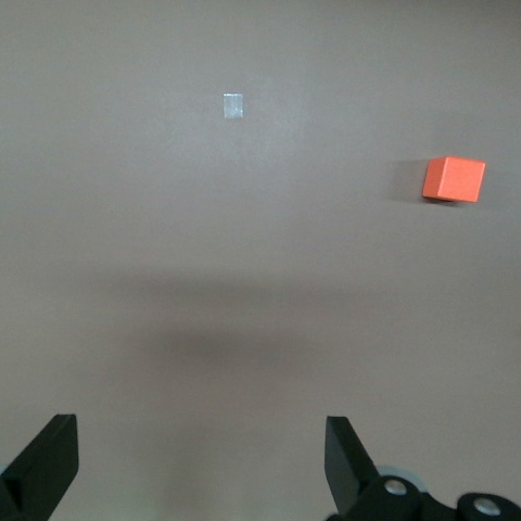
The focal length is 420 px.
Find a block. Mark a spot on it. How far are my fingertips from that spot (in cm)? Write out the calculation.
Where the fingertips would meet: pixel (203, 424), depth ≈ 16.4 cm
Block: pixel (455, 178), depth ≈ 50.5 cm
Ahead = object depth − fingertip depth = 50.5 − 16.4 = 34.1 cm
Right of the fingertips ≈ 28.3 cm
Down from the fingertips ≈ -16.7 cm
Total distance = √(ahead² + right² + down²) = √(34.1² + 28.3² + (-16.7)²) = 47.4 cm
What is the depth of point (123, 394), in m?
0.611
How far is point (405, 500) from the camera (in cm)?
9.9
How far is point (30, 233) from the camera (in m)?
0.575
